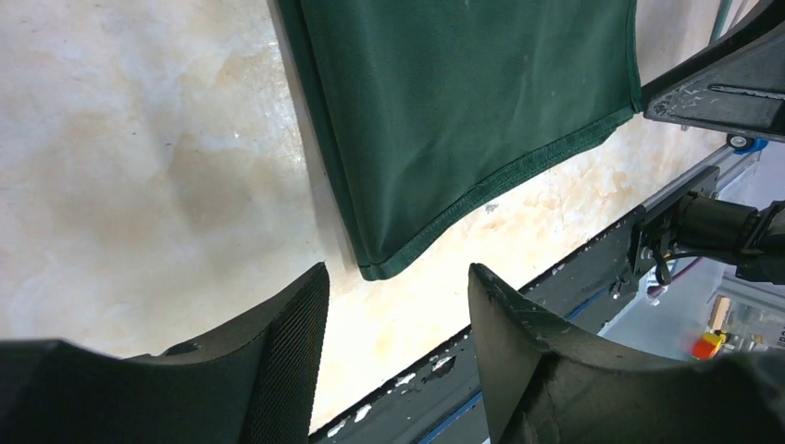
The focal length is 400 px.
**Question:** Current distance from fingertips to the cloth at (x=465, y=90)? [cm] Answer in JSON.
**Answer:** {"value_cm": 10.0}

